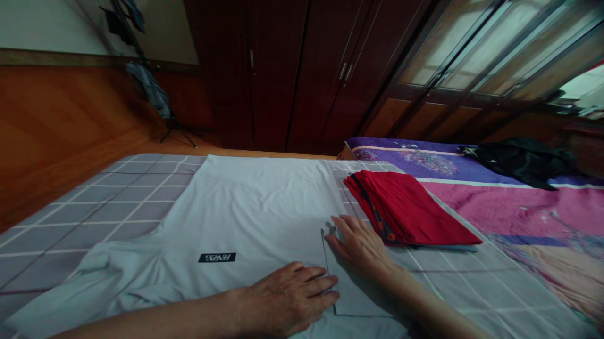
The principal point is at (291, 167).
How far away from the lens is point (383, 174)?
467mm

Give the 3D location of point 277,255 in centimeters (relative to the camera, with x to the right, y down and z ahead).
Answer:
(-2.7, 22.2, 27.9)

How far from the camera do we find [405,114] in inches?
55.38

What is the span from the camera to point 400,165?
95.6 centimetres

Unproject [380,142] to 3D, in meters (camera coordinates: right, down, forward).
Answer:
(0.719, -0.270, 1.199)

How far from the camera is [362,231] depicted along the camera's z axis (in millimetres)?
278

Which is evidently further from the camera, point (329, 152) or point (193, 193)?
point (329, 152)

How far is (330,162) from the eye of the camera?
57.3 centimetres

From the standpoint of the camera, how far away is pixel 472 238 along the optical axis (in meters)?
0.319

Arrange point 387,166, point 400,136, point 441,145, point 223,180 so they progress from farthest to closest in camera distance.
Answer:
point 400,136 → point 441,145 → point 387,166 → point 223,180

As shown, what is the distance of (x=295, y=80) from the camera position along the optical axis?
3.924ft

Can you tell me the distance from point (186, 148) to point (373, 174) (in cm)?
199.1

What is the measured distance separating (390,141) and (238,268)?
1440 millimetres

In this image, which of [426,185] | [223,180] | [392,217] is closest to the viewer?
[392,217]

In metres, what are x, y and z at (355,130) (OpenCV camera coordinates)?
(0.668, -0.518, 1.561)

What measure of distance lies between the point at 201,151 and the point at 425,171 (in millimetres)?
2084

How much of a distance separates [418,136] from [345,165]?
164.8cm

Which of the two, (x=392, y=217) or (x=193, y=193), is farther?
(x=193, y=193)

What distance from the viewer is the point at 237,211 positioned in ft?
1.147

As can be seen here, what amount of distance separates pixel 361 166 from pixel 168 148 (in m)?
2.037

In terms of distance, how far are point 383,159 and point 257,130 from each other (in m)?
1.199

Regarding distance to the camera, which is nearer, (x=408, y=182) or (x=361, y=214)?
(x=361, y=214)

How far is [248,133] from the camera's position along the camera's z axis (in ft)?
5.185
